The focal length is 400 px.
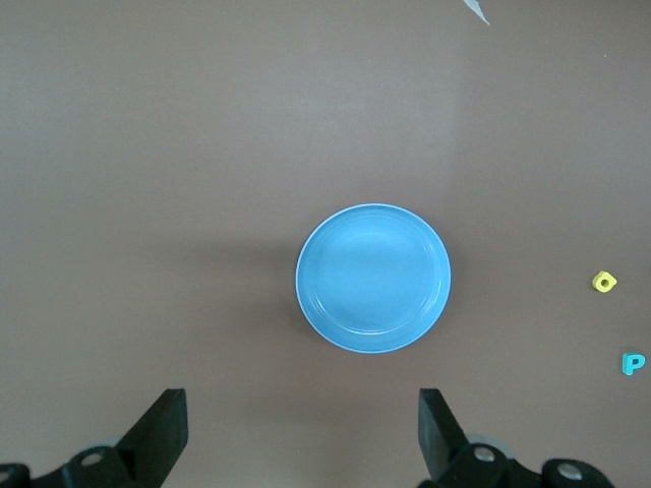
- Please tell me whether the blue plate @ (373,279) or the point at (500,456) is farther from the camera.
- The blue plate @ (373,279)
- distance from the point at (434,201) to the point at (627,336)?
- ~334 mm
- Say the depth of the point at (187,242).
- ~516 mm
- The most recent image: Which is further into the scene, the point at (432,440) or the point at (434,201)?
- The point at (434,201)
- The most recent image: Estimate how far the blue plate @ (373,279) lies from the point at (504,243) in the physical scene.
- ~178 mm
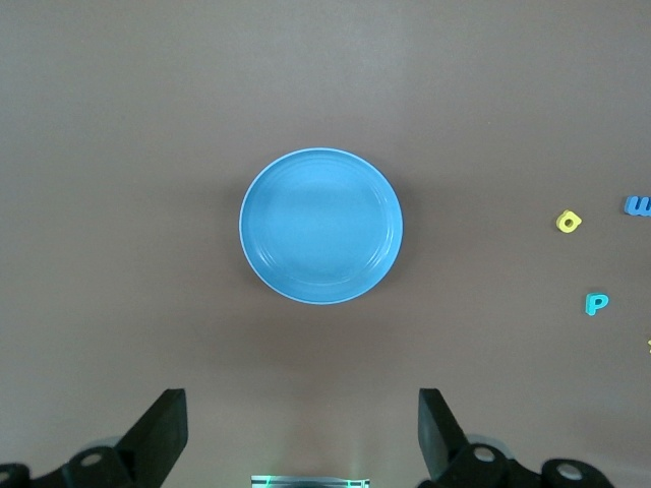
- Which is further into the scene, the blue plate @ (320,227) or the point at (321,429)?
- The point at (321,429)
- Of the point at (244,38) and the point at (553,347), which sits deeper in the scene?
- The point at (553,347)
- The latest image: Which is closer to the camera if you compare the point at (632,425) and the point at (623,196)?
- The point at (623,196)
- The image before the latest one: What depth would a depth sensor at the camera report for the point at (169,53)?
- ~472 mm
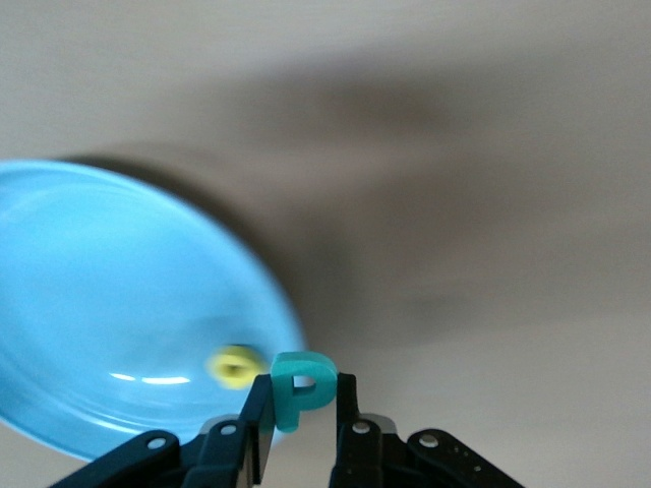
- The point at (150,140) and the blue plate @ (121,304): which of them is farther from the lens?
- The blue plate @ (121,304)
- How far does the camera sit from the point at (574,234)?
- ~174 mm
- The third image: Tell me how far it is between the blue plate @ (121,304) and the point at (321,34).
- ~166 mm
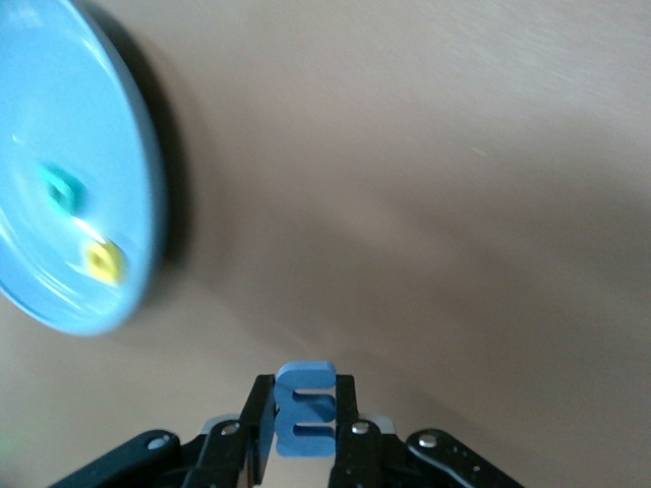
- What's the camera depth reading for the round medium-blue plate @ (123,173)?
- ~210 mm
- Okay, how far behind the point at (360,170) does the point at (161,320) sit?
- ~78 mm
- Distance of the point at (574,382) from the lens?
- ~148 mm
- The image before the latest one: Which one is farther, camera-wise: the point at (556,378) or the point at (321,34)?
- The point at (556,378)
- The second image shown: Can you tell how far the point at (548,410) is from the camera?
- ~598 mm
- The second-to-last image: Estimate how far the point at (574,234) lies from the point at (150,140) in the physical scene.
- ~191 mm
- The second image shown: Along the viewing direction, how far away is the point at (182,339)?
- ~554 mm
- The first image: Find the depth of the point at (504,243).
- ~518 mm
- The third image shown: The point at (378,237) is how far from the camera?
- ~182 mm
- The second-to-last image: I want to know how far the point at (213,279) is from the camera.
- ~192 mm
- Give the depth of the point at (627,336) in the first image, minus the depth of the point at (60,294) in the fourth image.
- 292 mm
